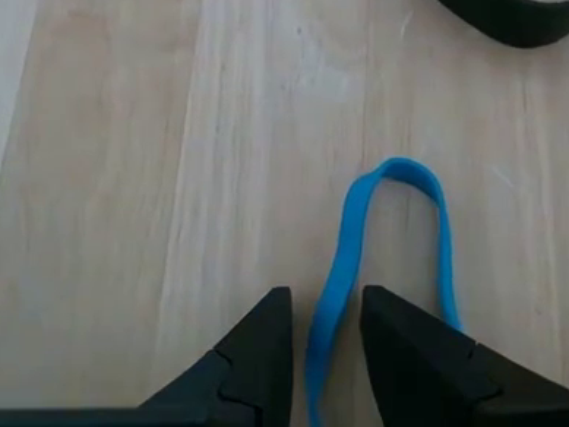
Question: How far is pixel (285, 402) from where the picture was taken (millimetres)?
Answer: 83

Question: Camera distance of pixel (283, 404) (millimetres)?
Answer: 78

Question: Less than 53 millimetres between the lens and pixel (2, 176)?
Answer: nope

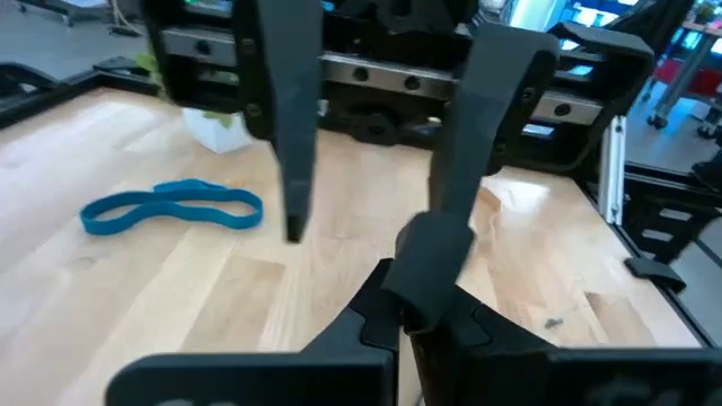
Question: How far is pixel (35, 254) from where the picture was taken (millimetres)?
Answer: 272

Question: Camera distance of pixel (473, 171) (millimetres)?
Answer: 95

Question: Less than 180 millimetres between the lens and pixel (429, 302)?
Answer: yep

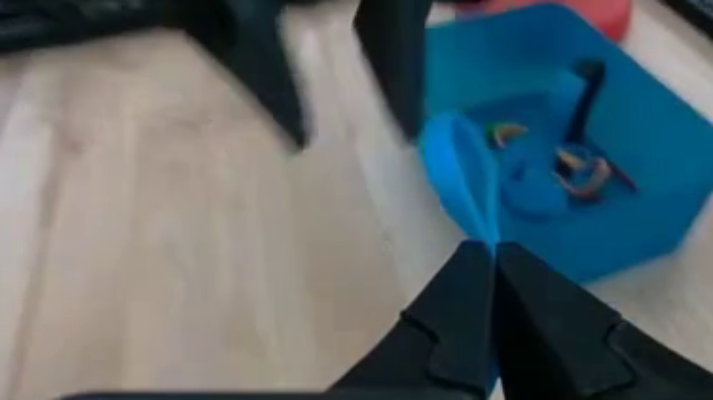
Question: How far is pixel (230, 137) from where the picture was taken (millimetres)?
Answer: 432

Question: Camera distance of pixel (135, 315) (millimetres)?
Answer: 335

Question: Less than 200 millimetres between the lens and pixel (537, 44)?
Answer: nope

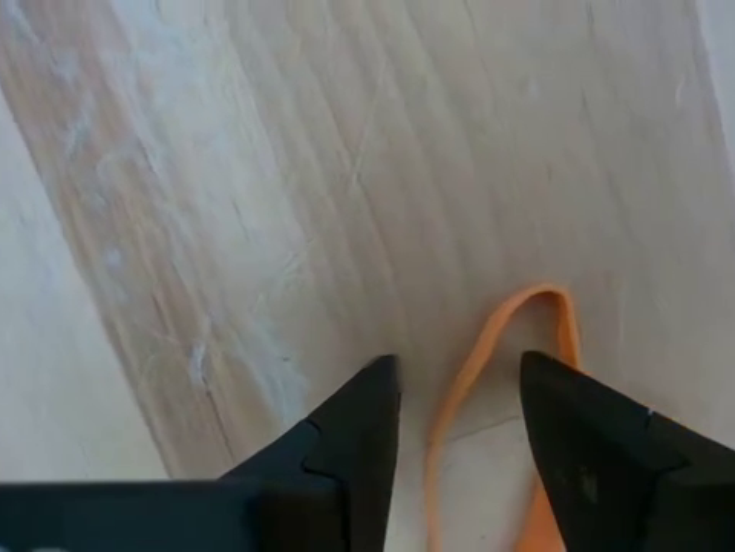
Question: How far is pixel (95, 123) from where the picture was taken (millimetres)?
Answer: 103

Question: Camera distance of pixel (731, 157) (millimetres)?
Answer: 101

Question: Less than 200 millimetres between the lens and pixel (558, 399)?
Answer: yep

